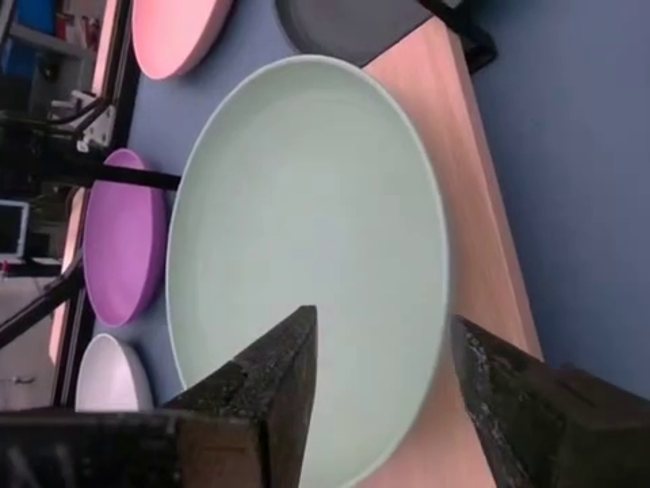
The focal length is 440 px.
For alignment with the pink plate at [176, 25], what lateral step should the arm take, in meters?
0.169 meters to the left
Based on the wrist camera, what up or down move of the end effector aligns it with the pink plate at [176, 25], in meters?
0.109 meters up
Is the pink plate at [176, 25] beyond where the jaws end up after a 0.2 meters advance along their pointing direction? Answer yes or no.
Yes
